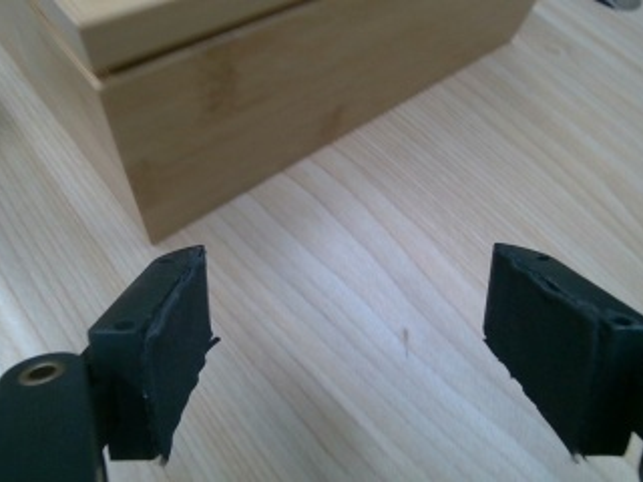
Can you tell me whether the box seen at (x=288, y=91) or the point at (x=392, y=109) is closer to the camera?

box seen at (x=288, y=91)

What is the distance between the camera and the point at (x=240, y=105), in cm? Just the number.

12.9

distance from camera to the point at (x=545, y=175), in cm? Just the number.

20.6

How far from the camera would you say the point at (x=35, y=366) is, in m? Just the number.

0.062

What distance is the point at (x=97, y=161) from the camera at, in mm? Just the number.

147

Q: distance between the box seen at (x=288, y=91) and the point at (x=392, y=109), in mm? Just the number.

82

